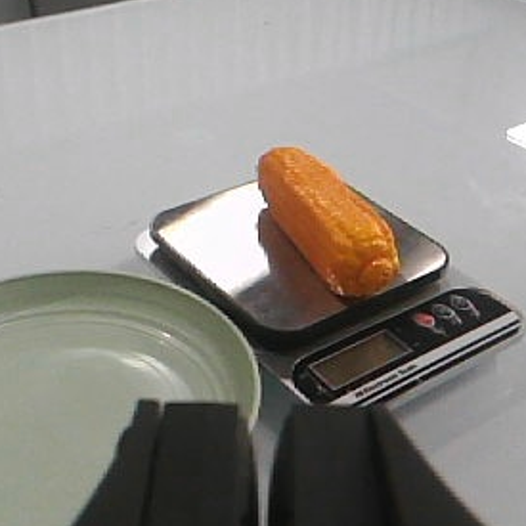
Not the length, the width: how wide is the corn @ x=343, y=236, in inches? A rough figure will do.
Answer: That'd be about 2in.
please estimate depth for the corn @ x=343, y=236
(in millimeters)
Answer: 489mm, roughly.
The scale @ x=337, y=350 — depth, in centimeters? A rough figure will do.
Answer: Approximately 49cm.
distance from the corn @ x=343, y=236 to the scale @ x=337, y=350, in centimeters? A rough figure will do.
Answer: Just about 6cm.
